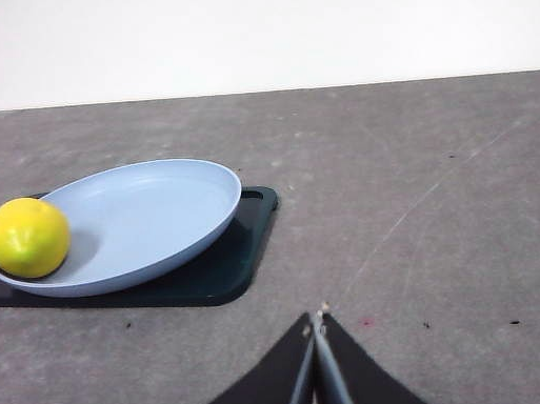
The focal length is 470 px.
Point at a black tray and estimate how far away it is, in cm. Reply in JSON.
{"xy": [217, 277], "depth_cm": 34.9}
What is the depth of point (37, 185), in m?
0.531
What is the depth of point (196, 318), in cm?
32.3
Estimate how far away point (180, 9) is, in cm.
70.4
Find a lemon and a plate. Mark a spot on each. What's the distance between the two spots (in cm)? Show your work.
Lemon: pixel (27, 237), depth ≈ 33.2 cm
Plate: pixel (142, 218), depth ≈ 42.3 cm
Offset across the image ≈ 4.9 cm
Depth offset = 42.3 - 33.2 = 9.1 cm
Straight-line distance = sqrt(offset across the image^2 + depth offset^2) = sqrt(4.9^2 + 9.1^2) = 10.3 cm
